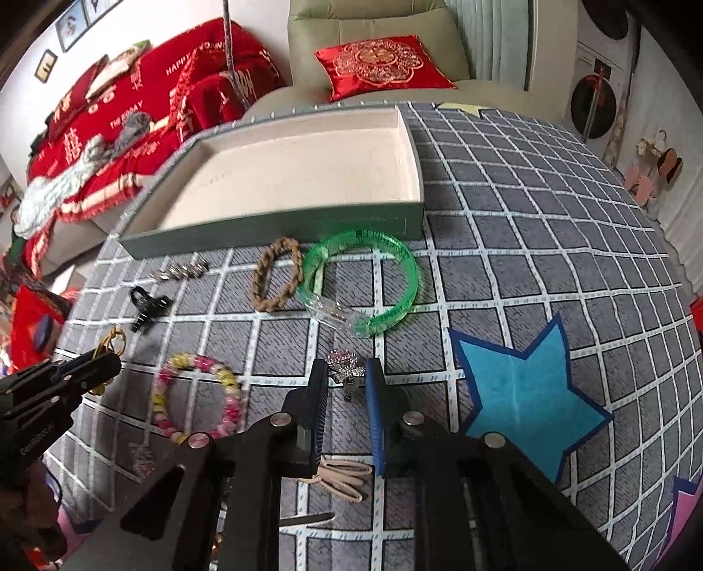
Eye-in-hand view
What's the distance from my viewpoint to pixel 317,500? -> 11cm
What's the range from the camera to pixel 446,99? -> 56cm
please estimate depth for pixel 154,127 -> 96cm
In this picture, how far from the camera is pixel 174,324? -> 18cm
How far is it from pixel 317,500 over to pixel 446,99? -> 86cm
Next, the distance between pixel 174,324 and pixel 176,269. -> 5cm
